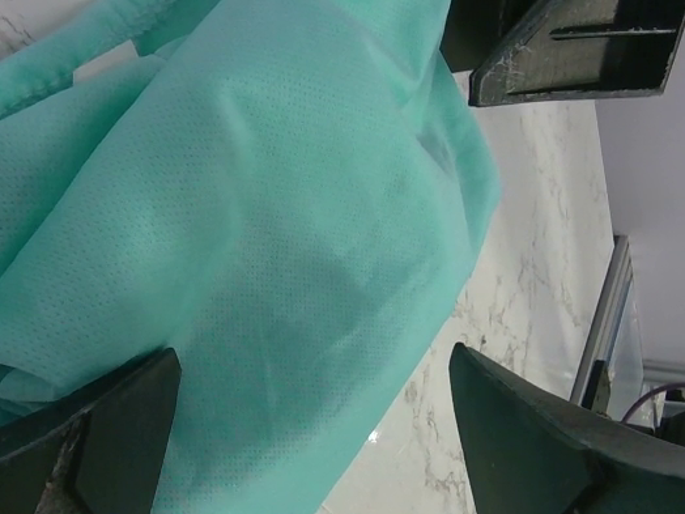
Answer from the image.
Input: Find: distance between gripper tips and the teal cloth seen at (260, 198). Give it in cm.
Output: Something like 4.8 cm.
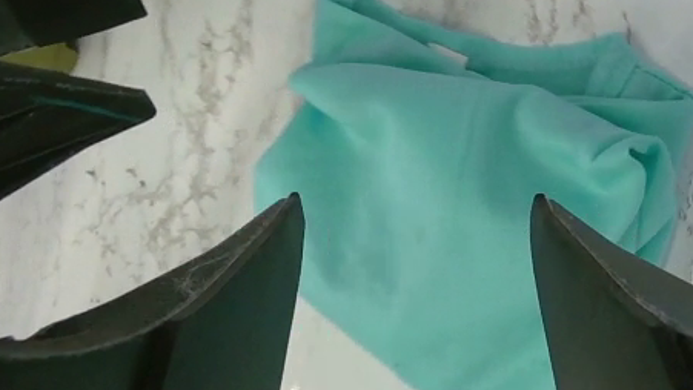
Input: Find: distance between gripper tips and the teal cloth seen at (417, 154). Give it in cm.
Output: Something like 11.9 cm.
